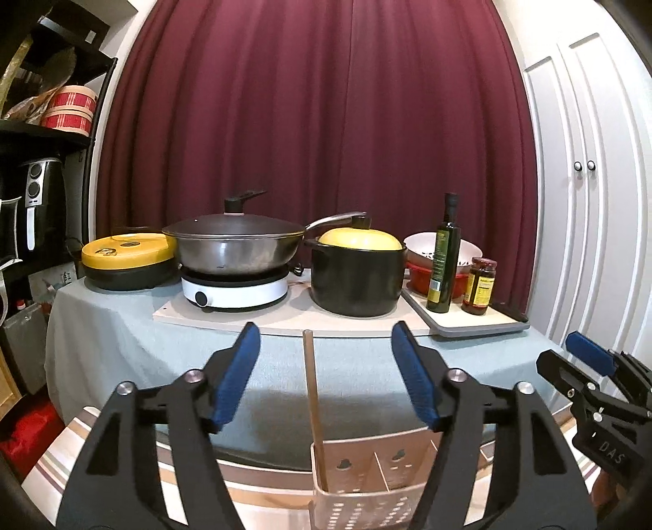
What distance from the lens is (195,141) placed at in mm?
743

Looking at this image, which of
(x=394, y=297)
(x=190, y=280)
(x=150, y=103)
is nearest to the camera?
(x=190, y=280)

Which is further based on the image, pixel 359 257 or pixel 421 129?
pixel 421 129

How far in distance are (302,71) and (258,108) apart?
221mm

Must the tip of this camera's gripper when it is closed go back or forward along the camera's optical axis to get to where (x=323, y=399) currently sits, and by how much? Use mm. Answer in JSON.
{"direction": "forward", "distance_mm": 233}

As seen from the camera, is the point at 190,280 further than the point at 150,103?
No

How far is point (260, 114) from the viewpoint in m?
0.771

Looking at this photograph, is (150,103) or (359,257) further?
(150,103)

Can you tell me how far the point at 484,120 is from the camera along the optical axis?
741 millimetres

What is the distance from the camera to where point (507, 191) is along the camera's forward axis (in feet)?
2.330

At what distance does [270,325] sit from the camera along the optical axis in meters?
0.468

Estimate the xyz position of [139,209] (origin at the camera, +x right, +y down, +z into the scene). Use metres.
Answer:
(-0.739, -0.212, 0.771)

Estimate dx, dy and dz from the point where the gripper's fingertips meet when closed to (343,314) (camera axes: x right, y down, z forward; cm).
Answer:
(3.7, 7.5, 39.9)

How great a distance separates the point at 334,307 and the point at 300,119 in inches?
26.28

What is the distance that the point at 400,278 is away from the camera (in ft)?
1.806

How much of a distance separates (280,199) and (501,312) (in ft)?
2.569

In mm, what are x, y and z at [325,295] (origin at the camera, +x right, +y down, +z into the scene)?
(-1, 70, 541)

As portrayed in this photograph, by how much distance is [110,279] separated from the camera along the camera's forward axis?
40.5cm

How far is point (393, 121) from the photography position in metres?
0.760

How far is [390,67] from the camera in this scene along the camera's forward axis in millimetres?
700

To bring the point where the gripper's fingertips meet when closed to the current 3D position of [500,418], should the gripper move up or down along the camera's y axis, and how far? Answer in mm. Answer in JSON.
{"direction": "down", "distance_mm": 19}

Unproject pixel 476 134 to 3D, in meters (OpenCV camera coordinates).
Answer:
(0.593, -0.508, 0.765)

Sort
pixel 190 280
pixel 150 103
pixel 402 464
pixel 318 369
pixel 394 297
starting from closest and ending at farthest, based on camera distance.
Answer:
pixel 402 464 < pixel 318 369 < pixel 190 280 < pixel 394 297 < pixel 150 103

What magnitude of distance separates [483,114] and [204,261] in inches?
43.29

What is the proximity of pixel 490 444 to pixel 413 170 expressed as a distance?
85.5cm

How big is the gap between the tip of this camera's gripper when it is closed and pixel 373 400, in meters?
0.314

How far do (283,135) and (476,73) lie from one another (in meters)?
0.870
